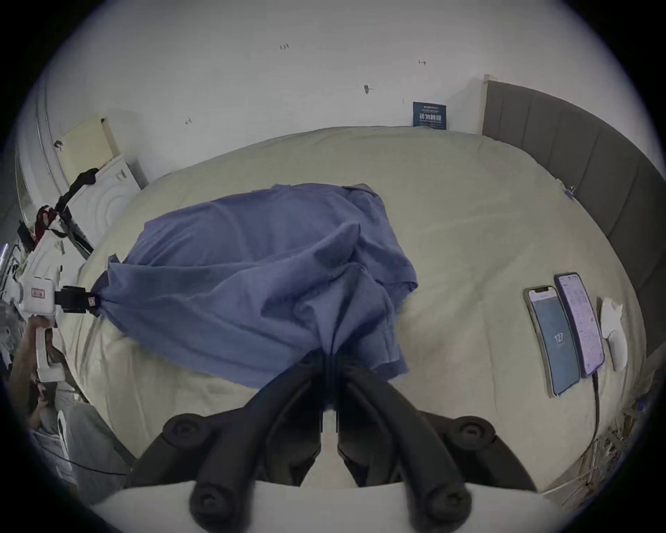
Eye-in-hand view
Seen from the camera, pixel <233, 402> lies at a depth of 14.8 cm.
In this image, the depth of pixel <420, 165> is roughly 37.9 cm.
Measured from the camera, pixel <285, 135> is 77.4 cm away.
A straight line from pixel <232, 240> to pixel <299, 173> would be 24.0 cm long.
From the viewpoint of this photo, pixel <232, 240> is 26.8 cm away.
